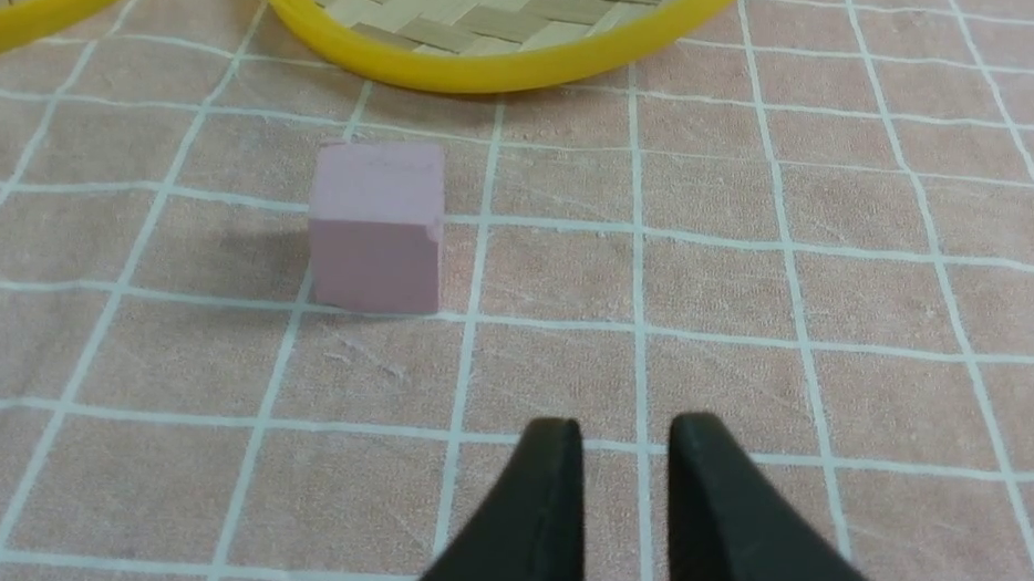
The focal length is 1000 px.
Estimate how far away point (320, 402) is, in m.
0.259
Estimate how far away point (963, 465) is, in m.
0.262
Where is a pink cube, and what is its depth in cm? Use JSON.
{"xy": [376, 195], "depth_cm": 26.7}
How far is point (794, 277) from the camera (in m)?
0.307
